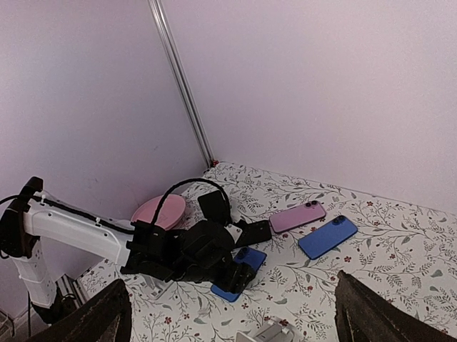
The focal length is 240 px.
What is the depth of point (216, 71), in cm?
74.8
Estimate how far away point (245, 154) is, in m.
0.888
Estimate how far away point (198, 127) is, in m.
0.959
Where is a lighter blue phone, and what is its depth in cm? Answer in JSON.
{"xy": [324, 239], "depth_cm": 53.8}
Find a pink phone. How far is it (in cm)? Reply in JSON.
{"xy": [283, 221], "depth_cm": 62.7}
